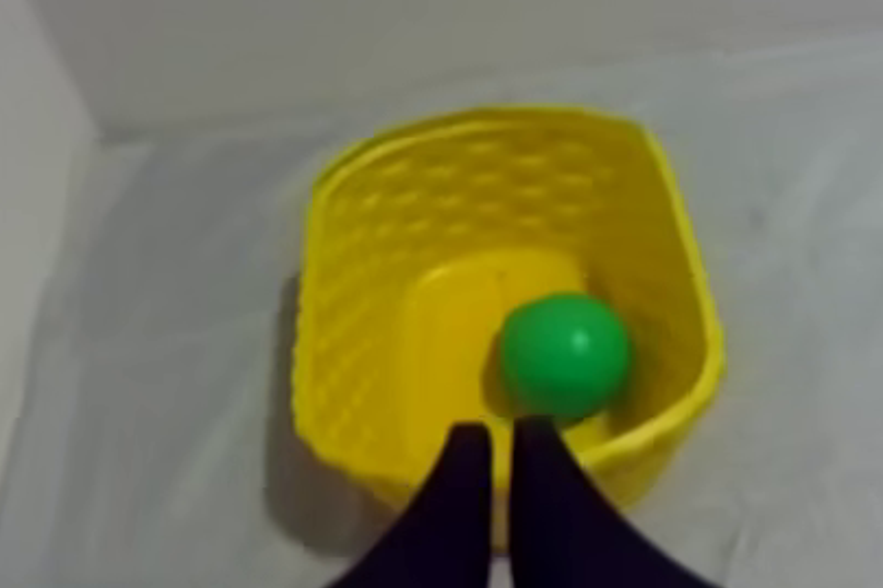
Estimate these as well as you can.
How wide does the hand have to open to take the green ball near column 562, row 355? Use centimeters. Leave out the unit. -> 7.0
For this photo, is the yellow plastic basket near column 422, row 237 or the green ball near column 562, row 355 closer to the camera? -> green ball
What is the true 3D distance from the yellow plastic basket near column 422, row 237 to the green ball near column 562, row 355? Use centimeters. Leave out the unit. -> 13.9
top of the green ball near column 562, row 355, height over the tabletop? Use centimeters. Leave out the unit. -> 5.9
